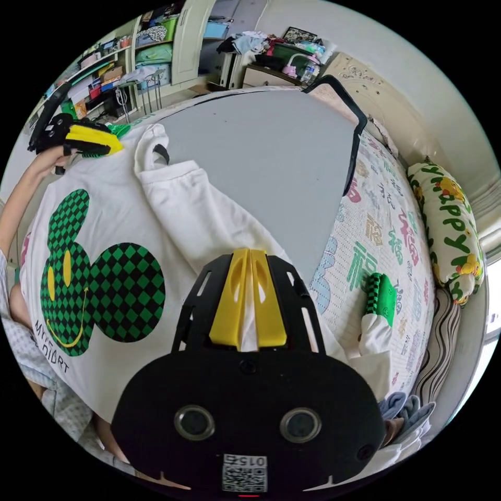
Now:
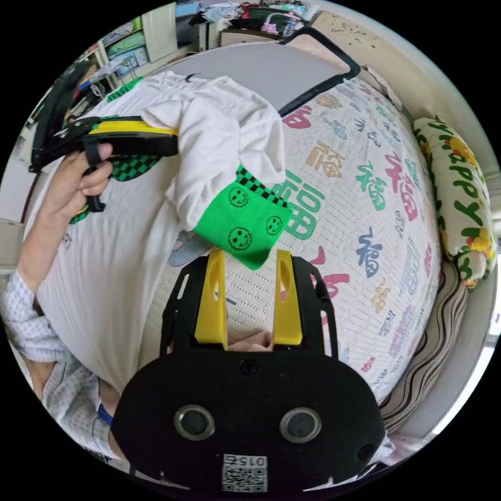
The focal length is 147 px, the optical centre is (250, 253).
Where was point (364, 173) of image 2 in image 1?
[392, 237]
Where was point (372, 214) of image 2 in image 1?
[398, 268]
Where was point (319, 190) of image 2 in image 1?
[374, 257]
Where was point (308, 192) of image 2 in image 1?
[369, 259]
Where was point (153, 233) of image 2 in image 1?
hidden
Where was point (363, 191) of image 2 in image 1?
[392, 252]
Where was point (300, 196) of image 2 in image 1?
[366, 263]
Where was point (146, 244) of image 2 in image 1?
hidden
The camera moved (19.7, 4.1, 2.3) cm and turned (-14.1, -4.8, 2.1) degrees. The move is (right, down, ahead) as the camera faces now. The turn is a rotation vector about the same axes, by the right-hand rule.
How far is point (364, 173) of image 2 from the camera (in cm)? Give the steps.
Same point in image 1: (392, 237)
Lens distortion: too large to triangulate
Depth ≈ 23.9 cm
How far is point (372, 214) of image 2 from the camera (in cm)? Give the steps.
Same point in image 1: (398, 268)
Lens distortion: too large to triangulate
Depth ≈ 23.6 cm
